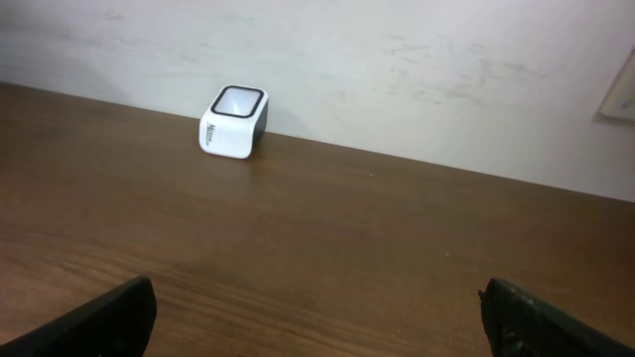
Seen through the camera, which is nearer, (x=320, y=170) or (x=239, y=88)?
(x=320, y=170)

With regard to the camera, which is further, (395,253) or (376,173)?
(376,173)

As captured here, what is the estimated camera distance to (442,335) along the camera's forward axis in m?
0.286

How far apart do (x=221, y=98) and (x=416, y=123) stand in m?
0.351

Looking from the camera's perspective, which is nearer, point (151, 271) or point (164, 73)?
point (151, 271)

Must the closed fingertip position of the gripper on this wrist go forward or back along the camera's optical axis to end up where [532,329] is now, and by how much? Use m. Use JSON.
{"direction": "back", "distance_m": 0.023}

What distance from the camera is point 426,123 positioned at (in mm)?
587

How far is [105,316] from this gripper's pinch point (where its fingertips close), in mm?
53

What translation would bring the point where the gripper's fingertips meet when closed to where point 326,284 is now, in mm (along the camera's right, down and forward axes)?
(13, 73, 229)

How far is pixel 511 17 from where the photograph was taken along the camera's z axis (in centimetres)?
48.9

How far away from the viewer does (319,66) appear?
58.0 cm

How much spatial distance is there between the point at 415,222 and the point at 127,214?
0.363m

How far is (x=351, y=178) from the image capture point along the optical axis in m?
0.523

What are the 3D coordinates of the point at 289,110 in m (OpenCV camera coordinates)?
(-0.049, -0.130, 0.628)

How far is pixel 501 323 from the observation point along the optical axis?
0.277 ft

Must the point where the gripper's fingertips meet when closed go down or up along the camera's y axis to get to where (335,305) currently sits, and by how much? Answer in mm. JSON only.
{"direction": "down", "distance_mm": 86}

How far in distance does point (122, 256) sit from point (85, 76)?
0.554 m

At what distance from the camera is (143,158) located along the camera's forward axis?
1.647ft

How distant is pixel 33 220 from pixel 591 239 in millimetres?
711

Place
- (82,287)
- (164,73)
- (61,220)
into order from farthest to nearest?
1. (164,73)
2. (61,220)
3. (82,287)

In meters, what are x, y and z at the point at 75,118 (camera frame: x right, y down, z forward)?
(-0.452, -0.111, 0.603)

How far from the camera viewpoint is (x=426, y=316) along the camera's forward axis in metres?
0.302

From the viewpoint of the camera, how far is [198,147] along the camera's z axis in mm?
559

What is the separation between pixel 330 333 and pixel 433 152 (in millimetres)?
434

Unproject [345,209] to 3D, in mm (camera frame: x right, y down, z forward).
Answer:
(43, 45, 443)

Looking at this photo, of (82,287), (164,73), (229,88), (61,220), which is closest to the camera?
(82,287)

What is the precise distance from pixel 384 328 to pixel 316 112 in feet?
1.400
